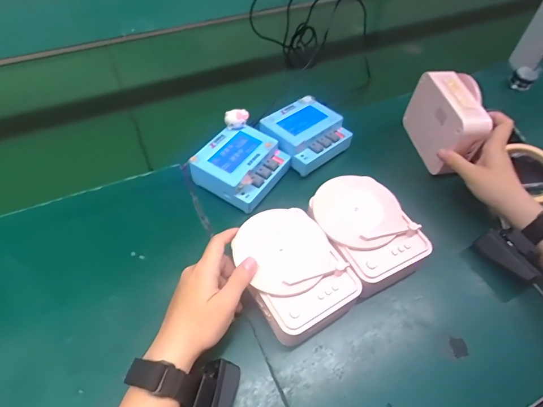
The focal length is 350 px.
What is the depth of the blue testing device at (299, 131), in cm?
50.8
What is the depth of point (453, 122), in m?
0.467
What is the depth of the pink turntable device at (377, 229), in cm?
41.6
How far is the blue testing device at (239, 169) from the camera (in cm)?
46.5
